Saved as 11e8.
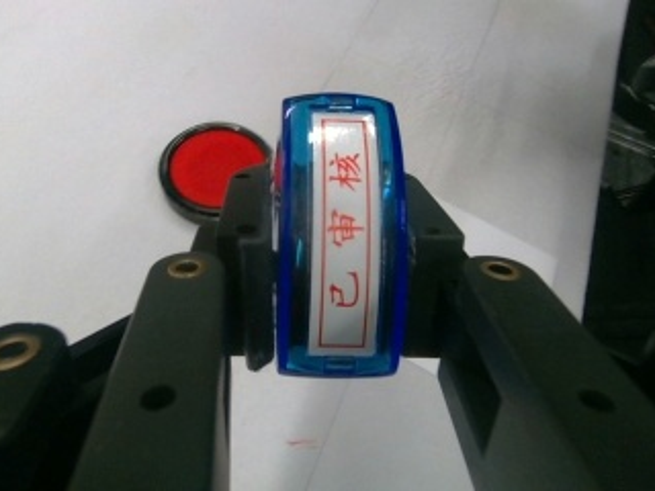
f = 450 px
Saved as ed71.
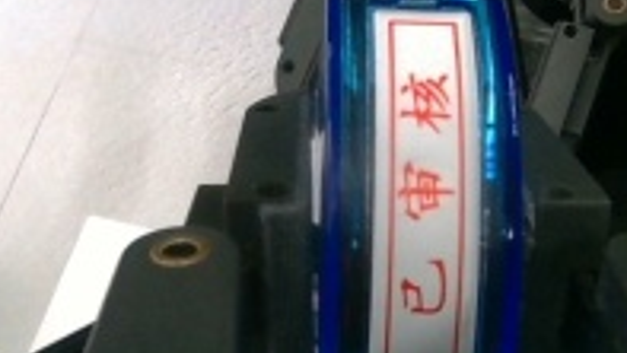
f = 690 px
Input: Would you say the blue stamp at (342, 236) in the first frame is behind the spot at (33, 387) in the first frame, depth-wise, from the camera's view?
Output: yes
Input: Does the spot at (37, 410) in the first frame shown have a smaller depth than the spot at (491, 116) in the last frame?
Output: yes
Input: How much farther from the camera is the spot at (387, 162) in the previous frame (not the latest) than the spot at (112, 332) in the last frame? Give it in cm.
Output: 2.3 cm
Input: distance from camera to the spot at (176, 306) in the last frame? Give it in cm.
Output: 7.0 cm
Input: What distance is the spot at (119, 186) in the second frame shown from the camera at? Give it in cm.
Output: 27.8 cm
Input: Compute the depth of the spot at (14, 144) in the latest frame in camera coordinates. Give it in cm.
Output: 28.3 cm
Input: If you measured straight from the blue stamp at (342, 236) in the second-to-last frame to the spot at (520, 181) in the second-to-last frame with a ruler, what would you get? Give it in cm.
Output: 25.8 cm
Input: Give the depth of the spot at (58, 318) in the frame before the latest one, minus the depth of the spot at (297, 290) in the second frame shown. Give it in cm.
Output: 12.4 cm
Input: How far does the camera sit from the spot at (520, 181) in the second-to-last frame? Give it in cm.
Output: 30.6 cm
